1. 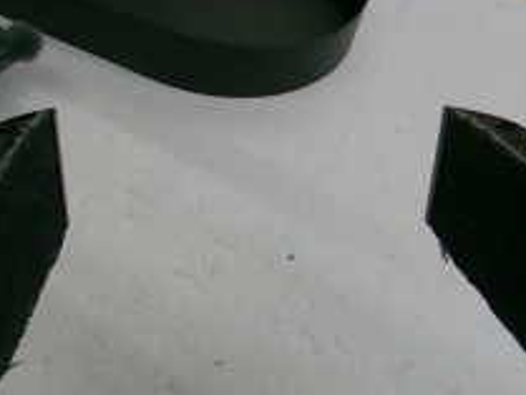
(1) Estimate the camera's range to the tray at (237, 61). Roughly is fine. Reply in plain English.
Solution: The depth is 23 cm.
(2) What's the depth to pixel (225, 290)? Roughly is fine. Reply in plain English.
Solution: Approximately 19 cm.
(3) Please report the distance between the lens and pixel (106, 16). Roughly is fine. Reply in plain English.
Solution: I'd say 23 cm.
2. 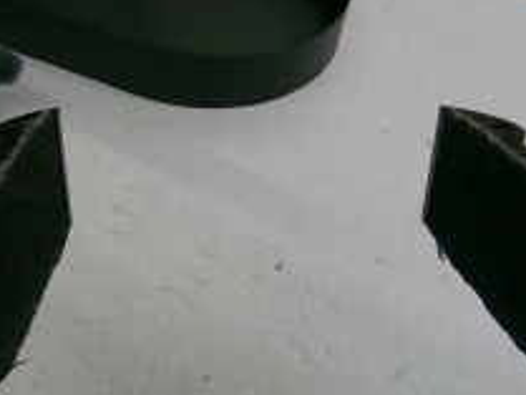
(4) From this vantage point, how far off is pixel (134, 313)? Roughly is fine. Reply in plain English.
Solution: I'd say 18 cm.
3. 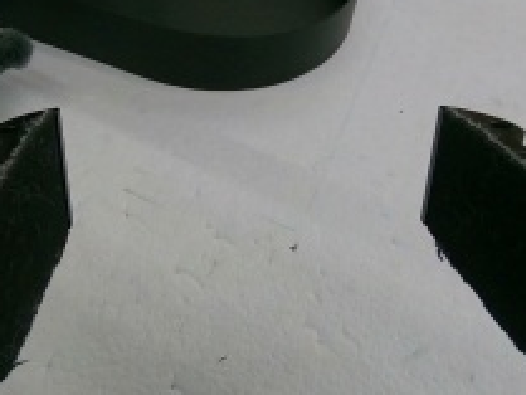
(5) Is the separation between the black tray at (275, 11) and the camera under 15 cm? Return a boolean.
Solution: False
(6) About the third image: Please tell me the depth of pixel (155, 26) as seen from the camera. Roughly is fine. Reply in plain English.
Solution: Looks like 22 cm.
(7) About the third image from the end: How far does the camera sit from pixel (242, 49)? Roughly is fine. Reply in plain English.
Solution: Maybe 23 cm.
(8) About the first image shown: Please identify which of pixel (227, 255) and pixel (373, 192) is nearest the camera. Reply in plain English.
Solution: It looks like pixel (227, 255) is nearer.
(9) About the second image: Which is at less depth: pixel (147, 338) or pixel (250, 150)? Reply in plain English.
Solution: That's pixel (147, 338).
